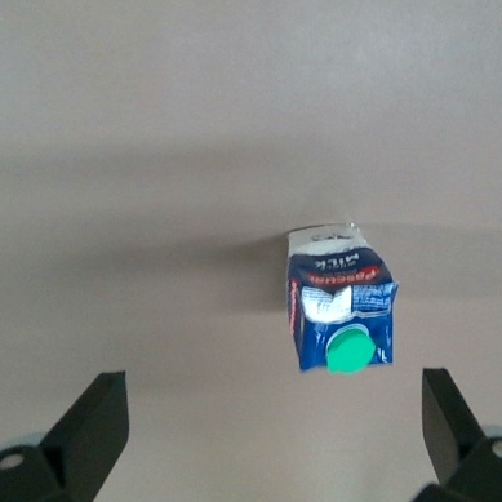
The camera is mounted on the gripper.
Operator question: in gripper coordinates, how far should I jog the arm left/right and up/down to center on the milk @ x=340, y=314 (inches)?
right by 1.3 in, then down by 1.5 in
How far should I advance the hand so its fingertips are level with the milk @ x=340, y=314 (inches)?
6.4 in
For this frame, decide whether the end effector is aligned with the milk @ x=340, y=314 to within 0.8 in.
no
